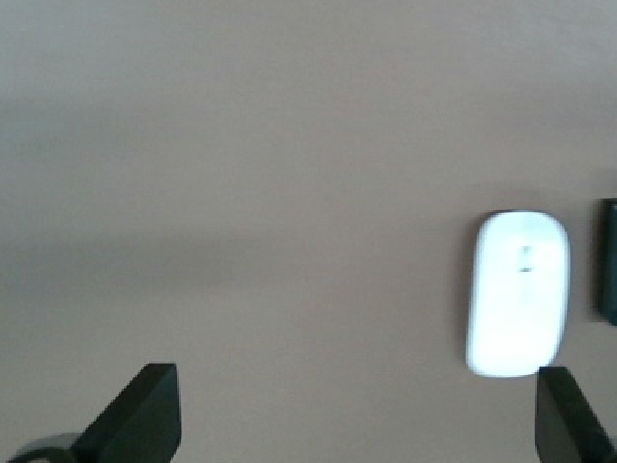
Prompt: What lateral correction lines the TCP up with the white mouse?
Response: Right by 8.7 cm

